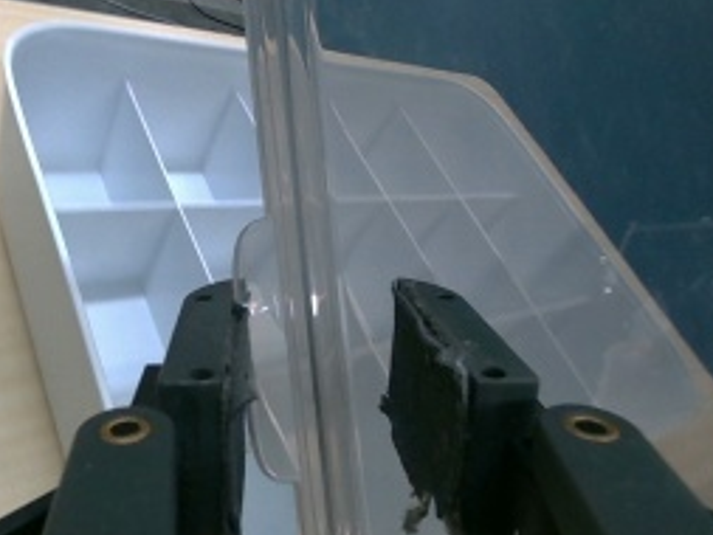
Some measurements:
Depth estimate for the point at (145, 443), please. Approximately 6.2cm.
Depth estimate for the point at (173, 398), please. Approximately 6.8cm.
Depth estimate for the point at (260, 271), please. Approximately 10.6cm.
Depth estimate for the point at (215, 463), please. Approximately 7.0cm.
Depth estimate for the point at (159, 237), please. Approximately 25.2cm.
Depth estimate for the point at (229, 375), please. Approximately 7.6cm.
